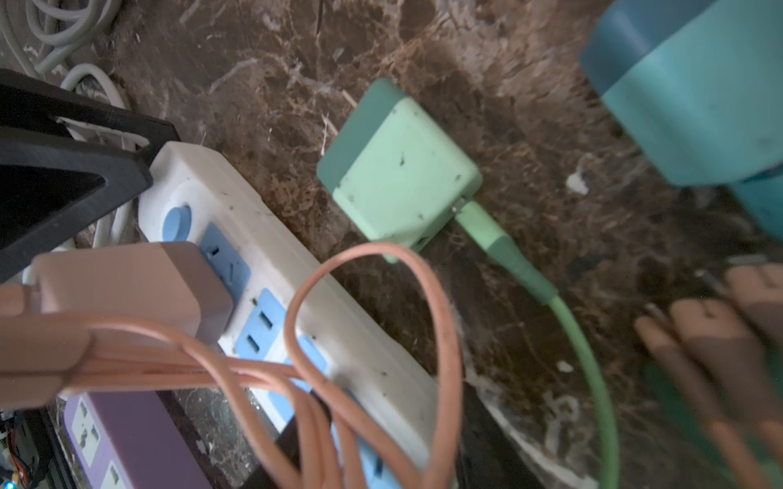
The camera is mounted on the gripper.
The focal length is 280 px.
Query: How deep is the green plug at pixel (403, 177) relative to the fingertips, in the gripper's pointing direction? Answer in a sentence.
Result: The fingertips would draw level with the green plug at pixel (403, 177) after a forward move of 0.024 m.
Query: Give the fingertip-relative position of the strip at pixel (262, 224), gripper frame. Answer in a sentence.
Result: The three-part move needed to put the fingertips on the strip at pixel (262, 224) is 0.057 m to the left, 0.038 m up and 0.054 m forward.
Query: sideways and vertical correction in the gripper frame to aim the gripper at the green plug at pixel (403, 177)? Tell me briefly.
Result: You'd move 0.005 m to the right and 0.065 m up.
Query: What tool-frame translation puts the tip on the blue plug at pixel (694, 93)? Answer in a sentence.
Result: Relative to the gripper's fingertips, the blue plug at pixel (694, 93) is positioned 0.065 m to the right, 0.088 m up and 0.002 m forward.
